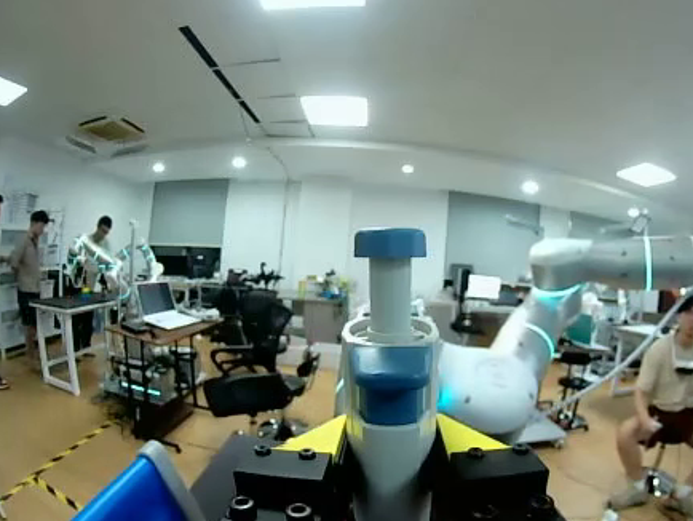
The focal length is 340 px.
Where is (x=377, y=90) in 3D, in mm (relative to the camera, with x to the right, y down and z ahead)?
(223, -1438, 2597)

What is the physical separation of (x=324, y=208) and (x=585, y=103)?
394.8cm

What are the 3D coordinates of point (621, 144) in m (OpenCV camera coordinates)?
(2.694, -1.267, 2.434)

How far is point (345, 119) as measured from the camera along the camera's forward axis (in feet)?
10.349

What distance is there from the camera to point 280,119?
330.6 cm

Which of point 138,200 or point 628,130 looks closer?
point 628,130

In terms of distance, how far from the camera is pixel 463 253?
5.363 m

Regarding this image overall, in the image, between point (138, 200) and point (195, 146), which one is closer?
point (195, 146)

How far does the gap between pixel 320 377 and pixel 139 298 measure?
7.051 ft

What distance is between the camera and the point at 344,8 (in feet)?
5.127

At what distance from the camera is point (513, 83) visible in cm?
209.4

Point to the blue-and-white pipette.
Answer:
(387, 421)

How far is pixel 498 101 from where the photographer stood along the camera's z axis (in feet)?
7.934

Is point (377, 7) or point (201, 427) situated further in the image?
point (201, 427)

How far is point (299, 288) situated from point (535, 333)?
380.3 cm

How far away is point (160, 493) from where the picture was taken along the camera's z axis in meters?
0.193

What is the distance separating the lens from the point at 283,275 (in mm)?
5461

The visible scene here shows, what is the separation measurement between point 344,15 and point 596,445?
134.37 inches
